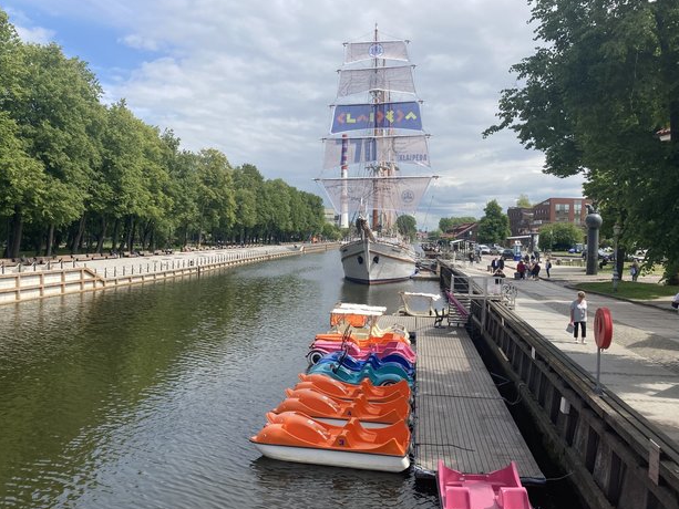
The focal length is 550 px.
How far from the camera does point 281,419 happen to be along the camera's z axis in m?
15.5

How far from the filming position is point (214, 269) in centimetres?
7603

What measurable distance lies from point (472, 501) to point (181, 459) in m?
7.92

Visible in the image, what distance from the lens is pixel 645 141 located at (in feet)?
55.2

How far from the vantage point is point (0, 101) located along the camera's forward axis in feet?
152

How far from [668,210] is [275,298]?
36.0 m

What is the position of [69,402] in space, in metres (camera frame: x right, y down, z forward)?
(-9.37, 5.12, 18.82)

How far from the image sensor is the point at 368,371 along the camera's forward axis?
20.7 metres

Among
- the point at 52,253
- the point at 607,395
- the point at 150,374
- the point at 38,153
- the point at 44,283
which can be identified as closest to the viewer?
the point at 607,395

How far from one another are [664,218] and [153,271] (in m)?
51.5

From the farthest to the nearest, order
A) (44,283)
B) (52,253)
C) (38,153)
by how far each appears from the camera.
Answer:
(52,253) → (38,153) → (44,283)

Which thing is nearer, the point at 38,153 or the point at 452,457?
the point at 452,457

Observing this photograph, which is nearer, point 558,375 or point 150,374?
point 558,375

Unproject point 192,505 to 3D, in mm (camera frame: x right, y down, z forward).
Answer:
(-3410, 5804, 12612)

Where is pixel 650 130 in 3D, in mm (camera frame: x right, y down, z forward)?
(9819, -3932, 17351)

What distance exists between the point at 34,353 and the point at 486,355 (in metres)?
21.4

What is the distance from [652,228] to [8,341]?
91.7 feet

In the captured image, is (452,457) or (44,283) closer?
(452,457)

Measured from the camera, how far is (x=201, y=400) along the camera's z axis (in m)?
19.6

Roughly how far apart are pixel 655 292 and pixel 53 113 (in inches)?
2044

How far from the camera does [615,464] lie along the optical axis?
11108mm

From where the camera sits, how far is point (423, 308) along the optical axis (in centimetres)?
4627

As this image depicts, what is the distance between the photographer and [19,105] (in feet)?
159
